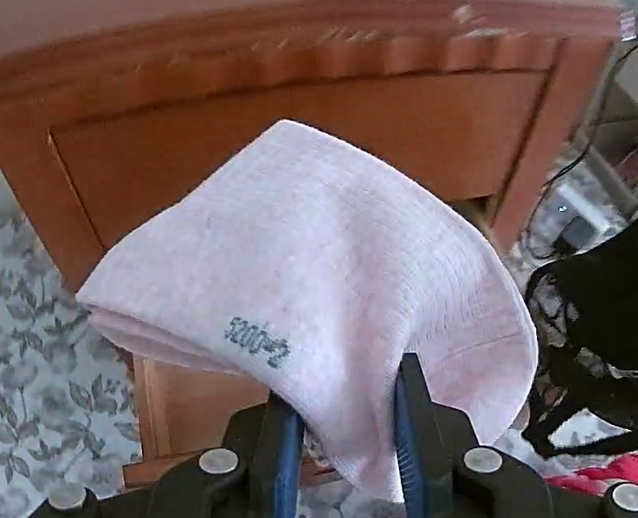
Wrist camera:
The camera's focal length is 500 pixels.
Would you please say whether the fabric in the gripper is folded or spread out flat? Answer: Folded
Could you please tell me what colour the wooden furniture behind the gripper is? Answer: Reddish brown
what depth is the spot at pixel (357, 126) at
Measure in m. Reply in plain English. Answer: The distance between the lens and the spot at pixel (357, 126) is 0.345 m.
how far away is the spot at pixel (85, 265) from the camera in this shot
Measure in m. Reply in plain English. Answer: The spot at pixel (85, 265) is at a depth of 0.382 m.
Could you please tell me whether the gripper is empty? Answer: No, the gripper is holding a piece of fabric.
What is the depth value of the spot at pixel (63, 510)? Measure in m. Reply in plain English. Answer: The spot at pixel (63, 510) sits 0.065 m from the camera.
